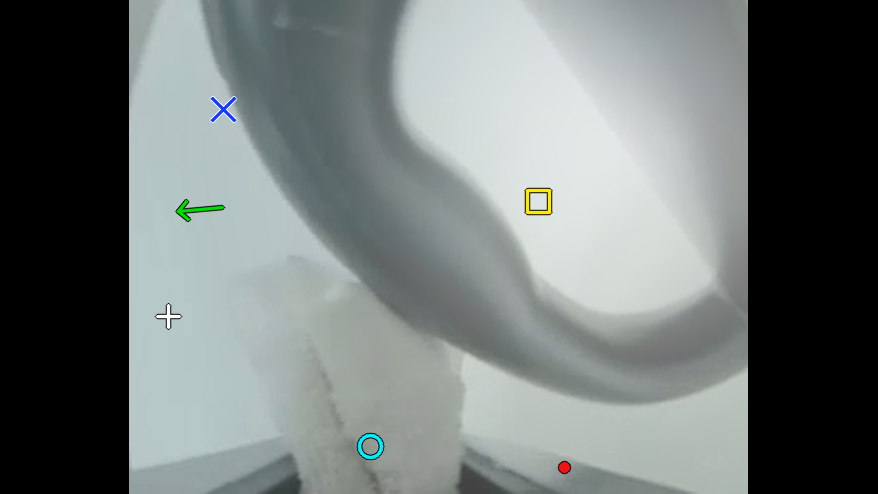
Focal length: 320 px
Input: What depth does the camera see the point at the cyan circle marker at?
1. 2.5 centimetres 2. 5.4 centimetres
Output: 2
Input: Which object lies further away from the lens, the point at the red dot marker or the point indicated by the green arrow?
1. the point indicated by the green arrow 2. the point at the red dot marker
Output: 1
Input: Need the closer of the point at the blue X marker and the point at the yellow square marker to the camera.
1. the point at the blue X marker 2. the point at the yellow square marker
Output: 2
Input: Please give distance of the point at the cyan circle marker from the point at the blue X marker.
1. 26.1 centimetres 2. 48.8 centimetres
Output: 2
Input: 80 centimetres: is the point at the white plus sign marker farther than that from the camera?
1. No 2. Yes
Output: 1
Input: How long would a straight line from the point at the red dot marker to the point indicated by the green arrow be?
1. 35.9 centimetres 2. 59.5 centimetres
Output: 2
